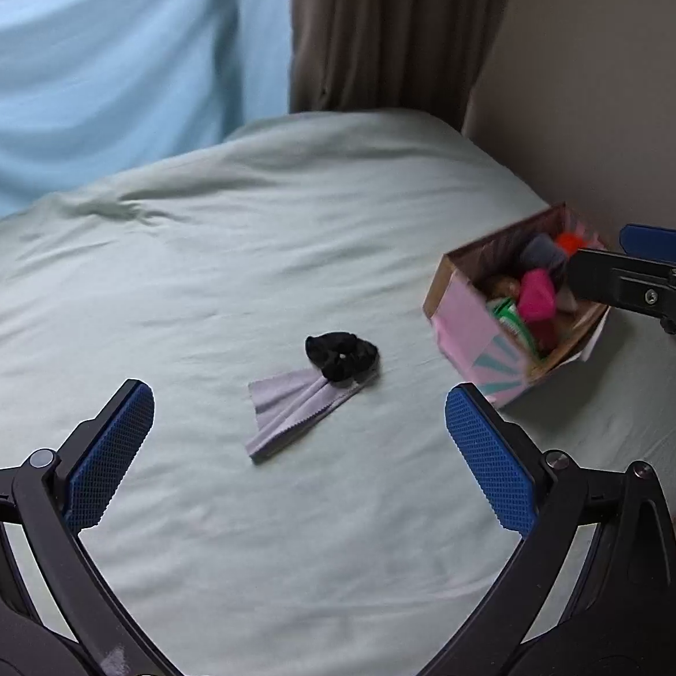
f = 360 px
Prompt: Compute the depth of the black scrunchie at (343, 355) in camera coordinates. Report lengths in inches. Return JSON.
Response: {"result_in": 15.7}

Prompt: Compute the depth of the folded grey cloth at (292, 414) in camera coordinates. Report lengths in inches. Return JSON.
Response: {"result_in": 14.0}

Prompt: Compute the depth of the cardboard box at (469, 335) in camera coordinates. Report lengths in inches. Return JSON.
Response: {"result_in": 14.5}

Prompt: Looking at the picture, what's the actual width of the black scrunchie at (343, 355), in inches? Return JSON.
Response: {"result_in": 3.1}

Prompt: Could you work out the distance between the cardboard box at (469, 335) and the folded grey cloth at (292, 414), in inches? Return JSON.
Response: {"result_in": 8.4}

